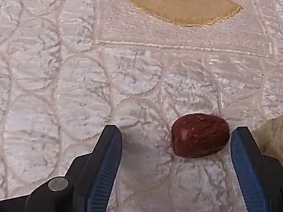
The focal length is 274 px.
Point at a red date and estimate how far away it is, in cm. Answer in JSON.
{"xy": [199, 135], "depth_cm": 11.8}
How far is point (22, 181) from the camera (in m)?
0.11
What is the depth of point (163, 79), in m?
0.14
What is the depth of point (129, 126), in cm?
12.9
